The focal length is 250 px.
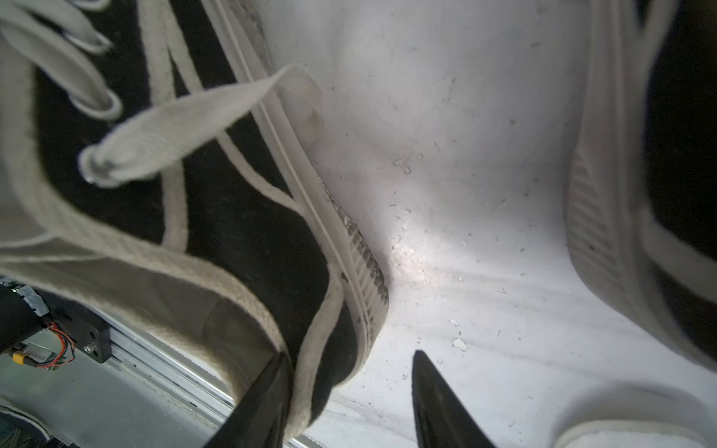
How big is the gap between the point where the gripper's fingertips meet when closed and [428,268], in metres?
0.063

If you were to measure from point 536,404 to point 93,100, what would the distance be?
0.747ft

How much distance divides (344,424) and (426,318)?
5.10 inches

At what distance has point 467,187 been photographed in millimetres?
113

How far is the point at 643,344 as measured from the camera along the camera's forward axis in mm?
116

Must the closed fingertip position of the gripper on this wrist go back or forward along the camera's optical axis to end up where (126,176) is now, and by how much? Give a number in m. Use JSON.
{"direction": "back", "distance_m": 0.033}

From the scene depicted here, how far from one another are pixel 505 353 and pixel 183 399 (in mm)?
321

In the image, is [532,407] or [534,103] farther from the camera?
[532,407]

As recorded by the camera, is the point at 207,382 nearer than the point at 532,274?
No

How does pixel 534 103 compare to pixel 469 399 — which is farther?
pixel 469 399

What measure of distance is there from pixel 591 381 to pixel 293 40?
21.4 centimetres

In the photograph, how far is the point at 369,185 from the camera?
0.126 m

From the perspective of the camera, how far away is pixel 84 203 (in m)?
0.061

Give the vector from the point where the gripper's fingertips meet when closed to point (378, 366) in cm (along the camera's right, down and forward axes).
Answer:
(2.0, 4.0, 7.5)

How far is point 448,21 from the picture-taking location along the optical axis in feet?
0.306

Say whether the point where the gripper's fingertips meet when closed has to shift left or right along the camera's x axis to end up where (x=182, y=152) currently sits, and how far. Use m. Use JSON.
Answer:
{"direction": "left", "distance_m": 0.044}

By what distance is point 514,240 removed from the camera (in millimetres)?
115

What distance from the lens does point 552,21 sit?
86 mm

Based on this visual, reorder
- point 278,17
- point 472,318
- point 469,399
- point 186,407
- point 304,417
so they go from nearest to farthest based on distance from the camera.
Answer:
point 304,417 < point 278,17 < point 472,318 < point 469,399 < point 186,407

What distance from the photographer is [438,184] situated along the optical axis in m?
0.116

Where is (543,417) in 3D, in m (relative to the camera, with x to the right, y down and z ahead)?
(0.114, 0.106, 0.147)

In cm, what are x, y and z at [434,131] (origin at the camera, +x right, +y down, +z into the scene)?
(3.7, -3.7, 10.8)

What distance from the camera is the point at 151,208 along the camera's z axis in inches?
2.69

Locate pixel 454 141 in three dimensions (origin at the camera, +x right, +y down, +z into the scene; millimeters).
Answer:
(45, -33, 107)

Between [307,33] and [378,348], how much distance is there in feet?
0.547

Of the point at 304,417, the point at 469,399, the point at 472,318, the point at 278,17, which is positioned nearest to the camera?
the point at 304,417

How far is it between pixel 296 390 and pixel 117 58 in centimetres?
10.2
